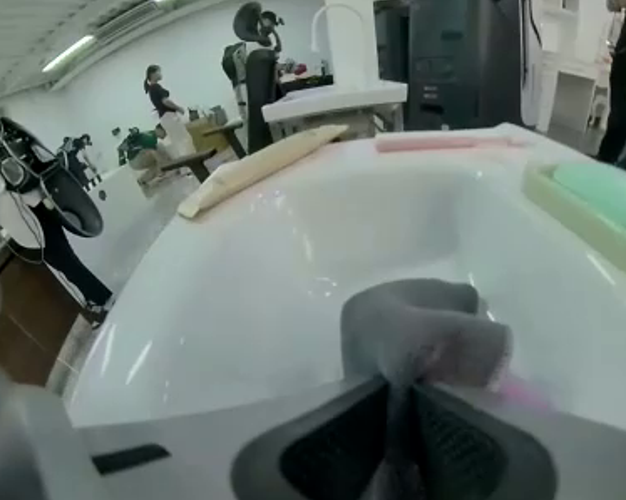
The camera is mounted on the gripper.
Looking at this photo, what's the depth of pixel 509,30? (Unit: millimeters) Roughly 677 mm.
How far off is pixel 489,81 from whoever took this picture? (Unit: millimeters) Roughly 810 mm from the viewpoint.
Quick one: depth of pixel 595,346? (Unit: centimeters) 7.4 cm from the camera.
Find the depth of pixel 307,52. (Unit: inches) It's 139.4 in away.
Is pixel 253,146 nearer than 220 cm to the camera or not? Yep.
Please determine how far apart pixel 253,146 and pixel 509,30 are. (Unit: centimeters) My estimate is 126.4 cm.
